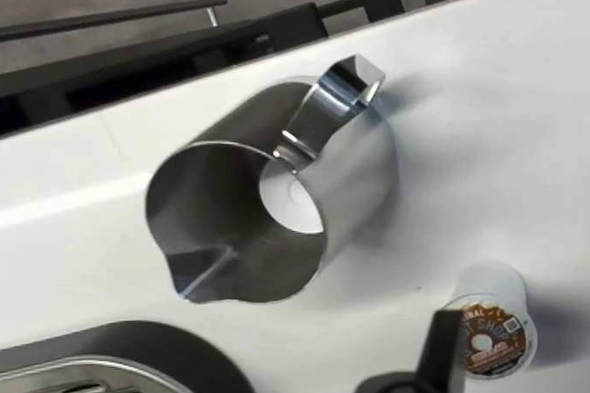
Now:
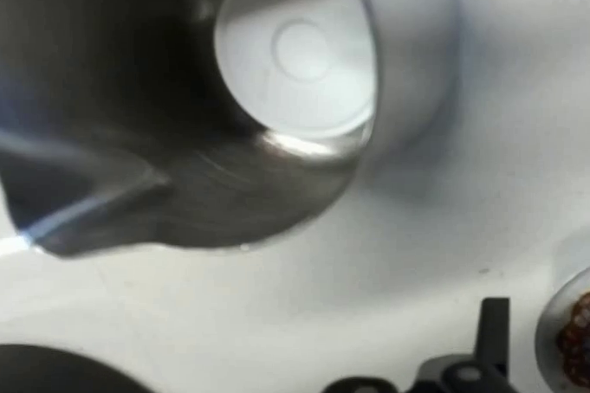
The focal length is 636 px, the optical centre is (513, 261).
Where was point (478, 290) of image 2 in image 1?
[415, 299]
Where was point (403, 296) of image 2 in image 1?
[370, 300]
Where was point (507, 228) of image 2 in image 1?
[431, 263]
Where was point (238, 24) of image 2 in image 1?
[270, 180]
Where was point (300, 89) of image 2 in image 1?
[301, 208]
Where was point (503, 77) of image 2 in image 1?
[424, 179]
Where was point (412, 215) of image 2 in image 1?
[374, 254]
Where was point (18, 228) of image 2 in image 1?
[177, 292]
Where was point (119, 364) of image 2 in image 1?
[201, 334]
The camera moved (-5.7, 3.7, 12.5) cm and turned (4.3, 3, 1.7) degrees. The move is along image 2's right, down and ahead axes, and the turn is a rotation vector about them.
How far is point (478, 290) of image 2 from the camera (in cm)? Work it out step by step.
In image 1: (415, 299)
Lens distortion: small
With the camera's turn undone = (415, 299) rotated by (-4.3, -3, -1.7) degrees = (382, 351)
Shift in x = 382 - 478 = -96 px
Pixels from centre = 382 - 513 = -131 px
Depth = (focal length · move right - pixels from centre · move ahead) / shift = (636 · (-5.7) - (-131) · 12.5) / (-96) = (-3625.2 - (-1637.5)) / (-96) = -1987.7 / (-96) = 20.7 cm
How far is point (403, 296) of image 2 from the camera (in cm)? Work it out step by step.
In image 1: (370, 300)
Lens distortion: small
With the camera's turn undone = (370, 300) rotated by (-4.3, -3, -1.7) degrees = (335, 354)
Shift in x = 335 - 403 = -68 px
Pixels from centre = 335 - 513 = -178 px
Depth = (focal length · move right - pixels from centre · move ahead) / shift = (636 · (-5.7) - (-178) · 12.5) / (-68) = (-3625.2 - (-2225)) / (-68) = -1400.2 / (-68) = 20.6 cm
